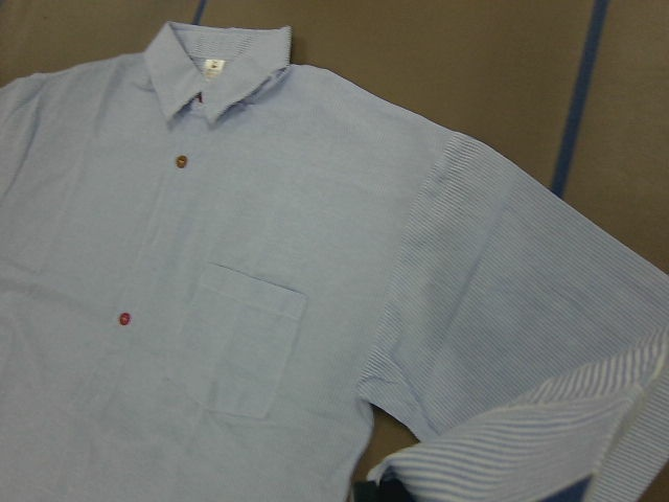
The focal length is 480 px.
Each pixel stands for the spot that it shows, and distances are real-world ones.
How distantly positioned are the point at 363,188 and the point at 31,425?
1.372 ft

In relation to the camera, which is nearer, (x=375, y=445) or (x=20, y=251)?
(x=375, y=445)

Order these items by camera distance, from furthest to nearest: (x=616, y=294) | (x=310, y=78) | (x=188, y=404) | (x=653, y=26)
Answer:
(x=310, y=78) > (x=188, y=404) > (x=653, y=26) > (x=616, y=294)

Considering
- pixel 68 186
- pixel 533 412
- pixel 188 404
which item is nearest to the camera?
pixel 533 412

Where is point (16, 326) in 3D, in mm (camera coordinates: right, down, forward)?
(-356, 86, 537)

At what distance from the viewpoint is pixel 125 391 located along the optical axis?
45.8cm

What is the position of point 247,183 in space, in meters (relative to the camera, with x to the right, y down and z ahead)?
(-0.084, -0.063, 0.459)

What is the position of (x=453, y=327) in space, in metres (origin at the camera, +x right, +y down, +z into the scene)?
(0.087, 0.058, 0.357)

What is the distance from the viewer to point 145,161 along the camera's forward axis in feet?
1.698

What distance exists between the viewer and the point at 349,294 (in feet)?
1.277

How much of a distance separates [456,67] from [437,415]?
0.278 meters

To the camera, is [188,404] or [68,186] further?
[68,186]

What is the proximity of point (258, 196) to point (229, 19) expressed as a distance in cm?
21.1

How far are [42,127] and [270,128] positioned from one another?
1.104ft

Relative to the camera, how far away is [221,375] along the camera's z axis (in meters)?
0.416

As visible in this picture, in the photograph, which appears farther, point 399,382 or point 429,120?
point 429,120

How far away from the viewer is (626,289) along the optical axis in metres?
0.320

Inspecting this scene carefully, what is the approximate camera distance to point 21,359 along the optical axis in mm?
523

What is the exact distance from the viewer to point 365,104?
42.9 centimetres

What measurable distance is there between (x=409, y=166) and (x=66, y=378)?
15.77 inches

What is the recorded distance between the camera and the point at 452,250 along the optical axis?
1.212 ft

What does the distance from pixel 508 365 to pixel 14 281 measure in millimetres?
538

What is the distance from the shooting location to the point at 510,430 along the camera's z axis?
186mm
